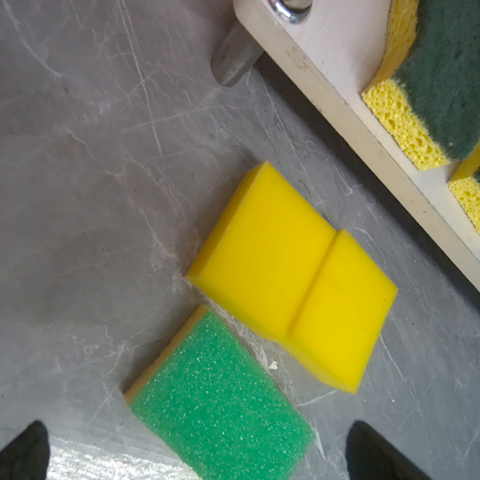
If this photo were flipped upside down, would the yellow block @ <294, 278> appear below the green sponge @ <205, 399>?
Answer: yes
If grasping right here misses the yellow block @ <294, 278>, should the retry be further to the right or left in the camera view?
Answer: right
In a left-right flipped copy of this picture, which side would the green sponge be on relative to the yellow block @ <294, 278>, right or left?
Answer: right
